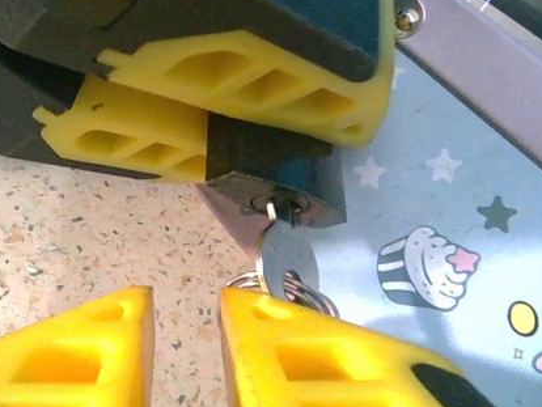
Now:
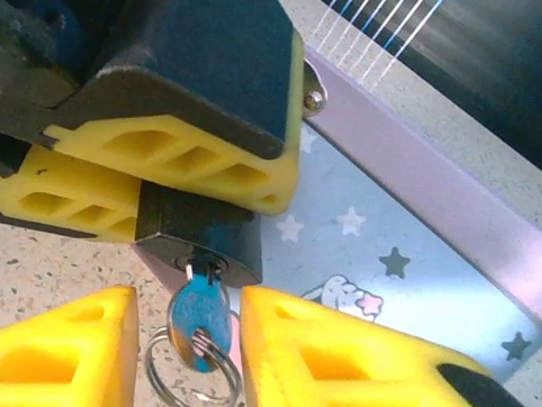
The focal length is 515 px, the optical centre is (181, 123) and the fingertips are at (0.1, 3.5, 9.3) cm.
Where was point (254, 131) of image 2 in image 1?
[343, 47]
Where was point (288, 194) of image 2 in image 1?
[376, 123]
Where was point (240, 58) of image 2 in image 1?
out of view
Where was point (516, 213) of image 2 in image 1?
out of view
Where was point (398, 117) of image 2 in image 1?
[511, 36]
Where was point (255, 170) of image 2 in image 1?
[340, 96]
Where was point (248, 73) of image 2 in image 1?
out of view
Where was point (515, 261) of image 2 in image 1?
out of view
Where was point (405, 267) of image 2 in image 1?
[509, 219]
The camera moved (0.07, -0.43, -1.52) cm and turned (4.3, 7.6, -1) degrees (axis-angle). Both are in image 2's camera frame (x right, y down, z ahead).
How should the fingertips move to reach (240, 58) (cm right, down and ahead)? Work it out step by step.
In image 1: out of view, so can't triangulate
Estimated depth: about 8.4 cm
Right of the camera = (x - centre x) * depth / focal length = (240 - 181) * 8.4 / 515 = 1.0 cm
Down from the camera = (y - centre y) * depth / focal length = (58 - 123) * 8.4 / 515 = -1.1 cm
From the fingertips = (right, down, depth) - fingertips = (1.0, -1.1, 8.4) - (0.1, 3.5, 9.3) = (0.9, -4.6, -0.9) cm
Between the fingers? no
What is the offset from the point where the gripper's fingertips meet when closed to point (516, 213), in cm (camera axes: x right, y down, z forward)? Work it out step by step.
In image 1: out of view, so can't triangulate
Estimated depth: about 11.1 cm
Right of the camera = (x - centre x) * depth / focal length = (516 - 181) * 11.1 / 515 = 7.2 cm
Down from the camera = (y - centre y) * depth / focal length = (213 - 123) * 11.1 / 515 = 1.9 cm
From the fingertips = (right, down, depth) - fingertips = (7.2, 1.9, 11.1) - (0.1, 3.5, 9.3) = (7.1, -1.6, 1.8) cm
Between the fingers? no
